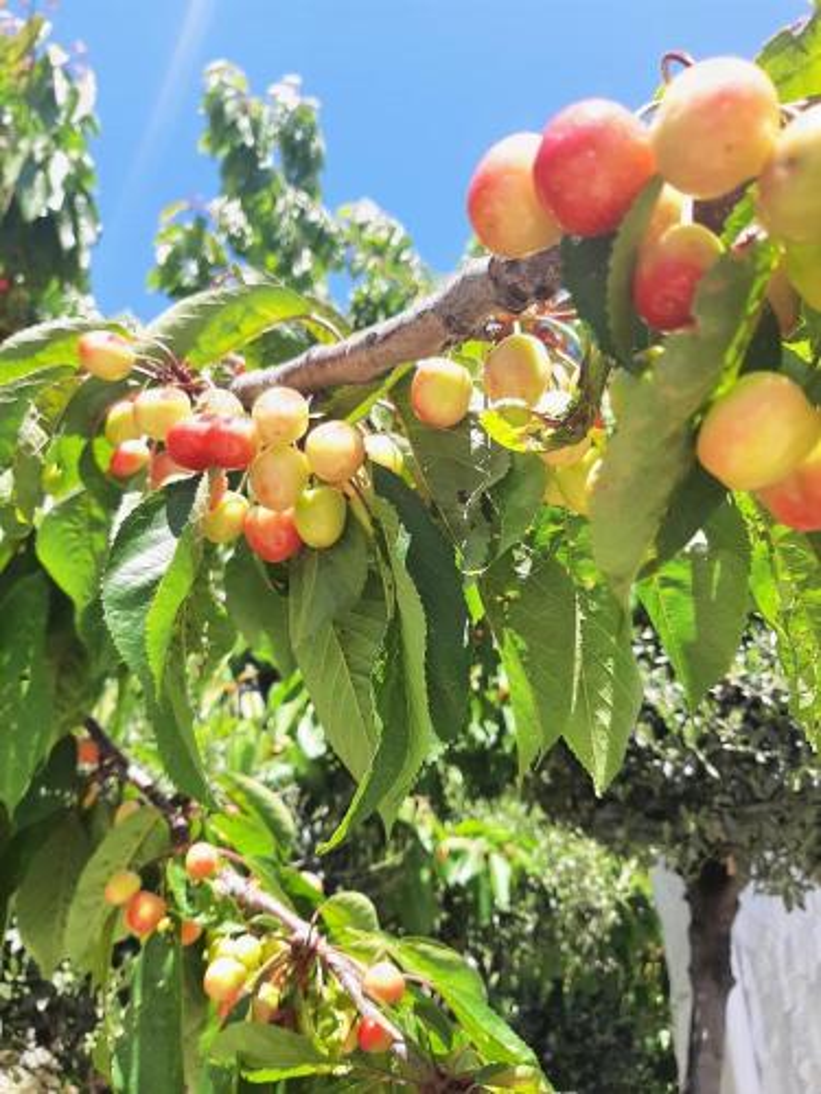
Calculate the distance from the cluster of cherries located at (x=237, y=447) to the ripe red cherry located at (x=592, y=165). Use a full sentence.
The Euclidean distance from the cluster of cherries located at (x=237, y=447) to the ripe red cherry located at (x=592, y=165) measures 0.167 metres.
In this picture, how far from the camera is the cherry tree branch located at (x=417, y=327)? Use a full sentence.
The cherry tree branch located at (x=417, y=327) lies at roughly 0.434 metres from the camera.
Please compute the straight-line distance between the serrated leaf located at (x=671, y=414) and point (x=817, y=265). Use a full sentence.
The vector from the serrated leaf located at (x=671, y=414) to point (x=817, y=265) has a length of 0.035 metres.
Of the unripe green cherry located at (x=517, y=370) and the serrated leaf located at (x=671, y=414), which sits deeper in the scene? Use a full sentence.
Out of the unripe green cherry located at (x=517, y=370) and the serrated leaf located at (x=671, y=414), the one further from the camera is the unripe green cherry.
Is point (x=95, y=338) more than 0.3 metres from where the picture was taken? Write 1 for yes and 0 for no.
1
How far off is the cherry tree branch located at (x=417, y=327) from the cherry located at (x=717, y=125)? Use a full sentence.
The 3D distance between the cherry located at (x=717, y=125) and the cherry tree branch located at (x=417, y=327) comes to 0.151 metres.
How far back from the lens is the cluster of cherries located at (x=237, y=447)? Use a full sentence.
The camera is separated from the cluster of cherries located at (x=237, y=447) by 0.454 metres.
